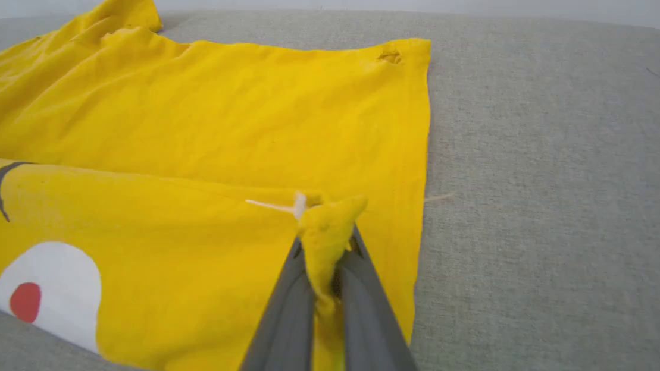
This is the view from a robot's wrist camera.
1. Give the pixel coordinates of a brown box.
I can't find the brown box in this picture.
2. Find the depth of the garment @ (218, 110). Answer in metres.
0.219 m
